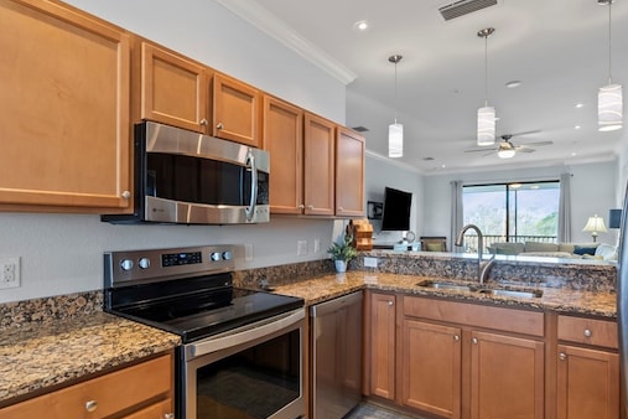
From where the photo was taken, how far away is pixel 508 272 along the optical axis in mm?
2609

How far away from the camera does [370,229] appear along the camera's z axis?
11.1 ft

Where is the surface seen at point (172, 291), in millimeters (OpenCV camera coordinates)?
(-741, 434, 1862)

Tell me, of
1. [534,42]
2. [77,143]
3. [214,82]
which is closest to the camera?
[77,143]

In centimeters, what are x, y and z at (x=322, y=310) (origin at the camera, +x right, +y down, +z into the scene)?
(5, 60, 211)

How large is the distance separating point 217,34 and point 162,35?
0.41 metres

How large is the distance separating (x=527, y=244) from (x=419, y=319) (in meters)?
5.48

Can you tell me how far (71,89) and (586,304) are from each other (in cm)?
262

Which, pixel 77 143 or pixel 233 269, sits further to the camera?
pixel 233 269

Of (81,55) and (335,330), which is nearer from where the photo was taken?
(81,55)

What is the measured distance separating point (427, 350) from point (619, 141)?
6455 mm

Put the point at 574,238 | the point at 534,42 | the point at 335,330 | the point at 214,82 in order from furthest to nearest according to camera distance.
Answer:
1. the point at 574,238
2. the point at 534,42
3. the point at 335,330
4. the point at 214,82

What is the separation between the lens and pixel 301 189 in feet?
8.09

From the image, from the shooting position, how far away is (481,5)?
7.91ft

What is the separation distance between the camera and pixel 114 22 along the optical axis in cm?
176

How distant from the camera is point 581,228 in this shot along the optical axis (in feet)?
27.2

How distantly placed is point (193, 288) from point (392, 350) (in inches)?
55.1

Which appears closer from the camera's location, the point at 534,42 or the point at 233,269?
the point at 233,269

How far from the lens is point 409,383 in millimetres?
2395

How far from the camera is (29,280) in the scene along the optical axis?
142cm

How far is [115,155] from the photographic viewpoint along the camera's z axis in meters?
1.44

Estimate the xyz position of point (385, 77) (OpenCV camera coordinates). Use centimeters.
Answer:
(69, -126, 356)

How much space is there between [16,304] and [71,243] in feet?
0.99
